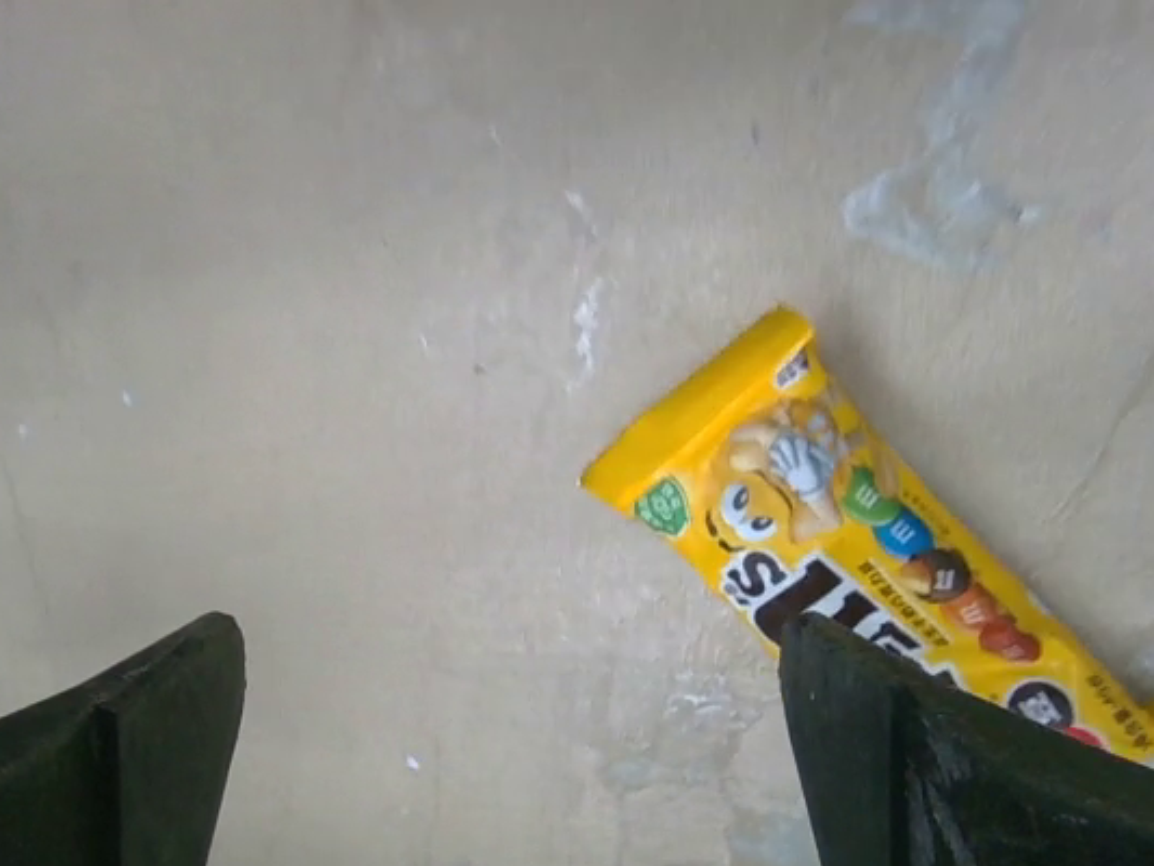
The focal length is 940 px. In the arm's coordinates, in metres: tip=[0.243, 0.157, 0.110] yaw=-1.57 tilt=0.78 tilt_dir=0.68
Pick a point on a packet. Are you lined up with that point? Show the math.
Packet: pixel (756, 470)
Going straight down, the gripper lands at: (700, 508)
Error right in the image: about 0.013 m
Error up in the image: about 0.010 m
Image right, in the arm's axes = (cos(yaw), sin(yaw)) = (cos(-1.57), sin(-1.57)) = (0.001, -1.000)
Image up, in the arm's axes = (-sin(yaw), cos(yaw)) = (1.000, 0.001)
Move = error right * image right + error up * image up = 0.013 * (0.001, -1.000) + 0.010 * (1.000, 0.001) = (0.010, -0.013) m
Target = tip + move = (0.243, 0.157) + (0.010, -0.013) = (0.253, 0.144) m
Distance to move = sqrt(0.010^2 + (-0.013)^2) = 0.016 m
Lined up (within 0.02 m)? 0.016 < 0.02, so yes
